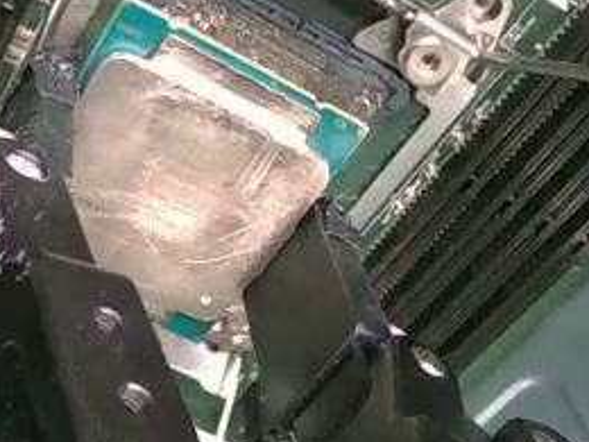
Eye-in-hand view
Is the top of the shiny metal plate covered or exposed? The top of the metal plate is exposed.
Find the distance between the cpu at (193, 173) and the camera. In m, please. Digits only. 0.142
Which is closest to the camera between the spot at (501, 440) and the spot at (372, 216)? spot at (501, 440)
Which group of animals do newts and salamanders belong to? Amphibians
Is the spot at (569, 162) set back farther from the camera than the spot at (166, 255)? True or false? True.
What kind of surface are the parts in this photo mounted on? A green circuit board
Give me the range from the camera to the spot at (98, 164). In m, please. Digits only. 0.140
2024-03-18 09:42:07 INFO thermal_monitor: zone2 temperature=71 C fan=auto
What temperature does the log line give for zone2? The log gives a temperature of 71 C for zone2.
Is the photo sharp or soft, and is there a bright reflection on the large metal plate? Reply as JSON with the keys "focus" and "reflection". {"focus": "soft", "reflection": true}
